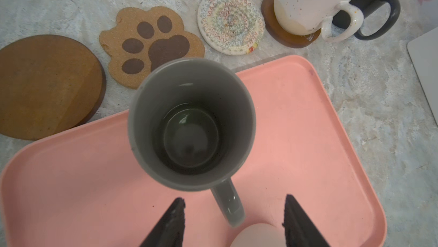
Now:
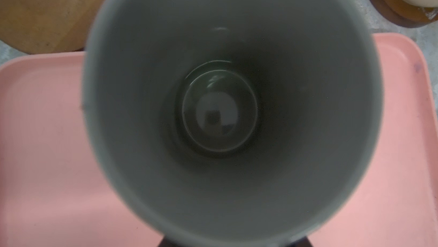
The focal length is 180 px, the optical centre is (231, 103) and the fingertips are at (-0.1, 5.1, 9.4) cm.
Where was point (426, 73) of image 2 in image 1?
[316, 74]
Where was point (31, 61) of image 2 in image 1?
[39, 143]
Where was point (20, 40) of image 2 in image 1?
[25, 131]
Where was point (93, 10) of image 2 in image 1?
[81, 93]
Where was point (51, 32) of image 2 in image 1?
[50, 118]
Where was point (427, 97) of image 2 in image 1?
[321, 88]
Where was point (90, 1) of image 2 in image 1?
[77, 88]
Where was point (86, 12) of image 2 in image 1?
[76, 96]
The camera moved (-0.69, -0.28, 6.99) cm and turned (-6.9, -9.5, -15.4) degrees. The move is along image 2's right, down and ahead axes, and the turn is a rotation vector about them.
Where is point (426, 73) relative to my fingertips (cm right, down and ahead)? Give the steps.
Match in image 1: (316, 74)
Lens distortion: small
Corrected for the turn = (316, 74) rotated by (6.9, 9.5, 15.4) degrees = (367, 78)
Shift in x = 367 - 426 = -59 px
Pixels from centre = 367 - 231 = 136 px
Depth = (focal length × move right - pixels from centre × move ahead) / shift = (180 × (-0.69) - 136 × 6.99) / (-59) = (-124.2 - 950.64) / (-59) = -1074.84 / (-59) = 18.2 cm
Right of the camera ≈ 19.7 cm
Down from the camera ≈ -2.9 cm
Offset = (right, down, depth) - fingertips = (19.7, -2.9, 18.2) - (-0.1, 5.1, 9.4) = (19.8, -8.0, 8.8) cm
Would closing now pinch that exact spot? no
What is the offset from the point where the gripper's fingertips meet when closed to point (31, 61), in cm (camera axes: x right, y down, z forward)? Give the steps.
Match in image 1: (39, 143)
Lens distortion: small
Corrected for the turn = (39, 143) rotated by (6.9, 9.5, 15.4) degrees = (93, 76)
Shift in x = 93 - 31 = 62 px
Pixels from centre = 93 - 231 = -138 px
Depth = (focal length × move right - pixels from centre × move ahead) / shift = (180 × (-0.69) - (-138) × 6.99) / 62 = (-124.2 - (-964.62)) / 62 = 840.42 / 62 = 13.6 cm
Right of the camera ≈ -15.1 cm
Down from the camera ≈ -3.0 cm
Offset = (right, down, depth) - fingertips = (-15.1, -3.0, 13.6) - (-0.1, 5.1, 9.4) = (-15.0, -8.1, 4.2) cm
Would closing now pinch that exact spot? no
